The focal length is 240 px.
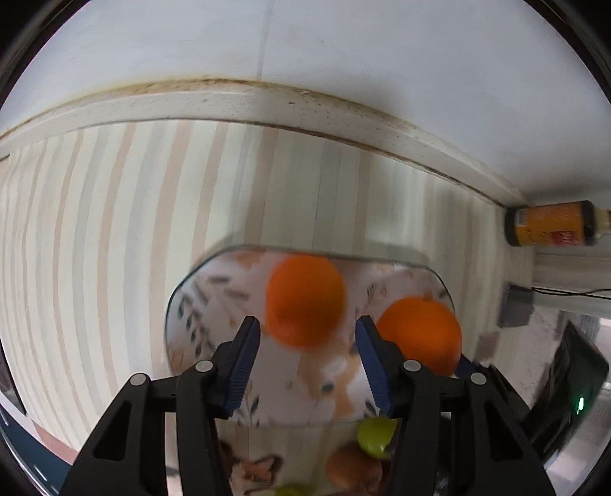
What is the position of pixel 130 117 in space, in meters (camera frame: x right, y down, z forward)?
(-0.170, -0.137, 0.145)

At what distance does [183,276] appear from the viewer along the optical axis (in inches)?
6.93

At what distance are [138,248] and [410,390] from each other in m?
0.213

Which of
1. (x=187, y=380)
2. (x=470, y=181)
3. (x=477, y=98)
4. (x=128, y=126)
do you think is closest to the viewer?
(x=187, y=380)

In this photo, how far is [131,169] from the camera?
6.22 inches

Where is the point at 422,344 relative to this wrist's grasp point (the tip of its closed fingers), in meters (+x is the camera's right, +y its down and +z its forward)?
(0.077, 0.022, 0.004)

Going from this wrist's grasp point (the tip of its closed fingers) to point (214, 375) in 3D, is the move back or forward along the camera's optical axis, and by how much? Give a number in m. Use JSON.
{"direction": "back", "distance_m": 0.061}

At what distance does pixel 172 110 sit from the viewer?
5.95 inches

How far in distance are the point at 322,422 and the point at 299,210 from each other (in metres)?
0.196

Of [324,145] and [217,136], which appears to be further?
[324,145]

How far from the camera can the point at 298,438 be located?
0.204m

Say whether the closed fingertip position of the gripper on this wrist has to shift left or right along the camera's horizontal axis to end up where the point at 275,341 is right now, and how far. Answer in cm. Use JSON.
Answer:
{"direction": "left", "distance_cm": 2.7}

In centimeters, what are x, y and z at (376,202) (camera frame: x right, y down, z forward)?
(6.7, -5.5, 21.5)

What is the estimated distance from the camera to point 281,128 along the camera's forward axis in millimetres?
193

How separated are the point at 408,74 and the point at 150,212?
0.227m

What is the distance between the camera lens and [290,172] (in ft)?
0.638

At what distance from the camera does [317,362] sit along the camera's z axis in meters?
0.198

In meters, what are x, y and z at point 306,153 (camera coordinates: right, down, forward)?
(-0.001, -0.096, 0.197)

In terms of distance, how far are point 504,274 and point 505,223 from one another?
0.083 meters

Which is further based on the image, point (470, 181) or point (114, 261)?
point (470, 181)

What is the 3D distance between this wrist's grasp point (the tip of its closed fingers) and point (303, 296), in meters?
0.025

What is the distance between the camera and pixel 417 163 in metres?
0.227

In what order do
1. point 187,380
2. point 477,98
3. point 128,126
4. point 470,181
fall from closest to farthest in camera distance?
point 187,380, point 477,98, point 128,126, point 470,181

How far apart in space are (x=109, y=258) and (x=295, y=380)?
0.676 ft

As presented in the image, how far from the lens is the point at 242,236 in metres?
0.187

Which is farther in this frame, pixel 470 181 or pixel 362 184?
pixel 470 181

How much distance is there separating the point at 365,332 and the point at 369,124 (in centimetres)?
16.6
